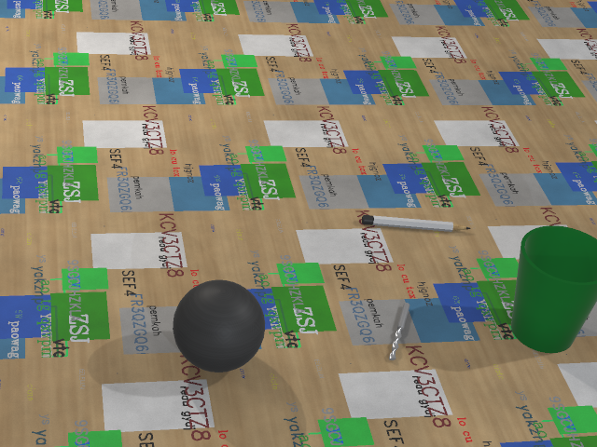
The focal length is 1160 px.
Q: From the camera's point of view, is the pencil at (411, 223) or the cup at (552, 299) farther away?
[A] the pencil [B] the cup
A: A
Q: From the camera's point of view, is the point at (557, 211) or the point at (7, 255) farther away?
[A] the point at (7, 255) [B] the point at (557, 211)
A: B
Q: From the camera's point of view, is the point at (532, 264) or the point at (404, 22) farther away?
[A] the point at (404, 22) [B] the point at (532, 264)
A: A
Q: From the camera's point of view, is the ball at (218, 326) or the point at (272, 267) farther away?
[A] the ball at (218, 326) [B] the point at (272, 267)
A: B
Q: Where along the depth axis is the point at (113, 353), counting from the camera?
[A] 15.4 inches [B] 33.5 inches
A: B
Q: So is the point at (222, 318) further from the camera than 50 inches, would you say?
[A] No [B] Yes
A: A
Q: How far apart are the ball at (218, 326) and the cup at (552, 299) in real space, point to point?
[A] 2.4 inches [B] 10.0 inches [C] 4.9 inches [D] 1.2 inches
A: B
Q: I'm wondering how far the point at (532, 264) is from the pencil at (411, 223).
[A] 3.9 inches [B] 6.6 inches
A: B
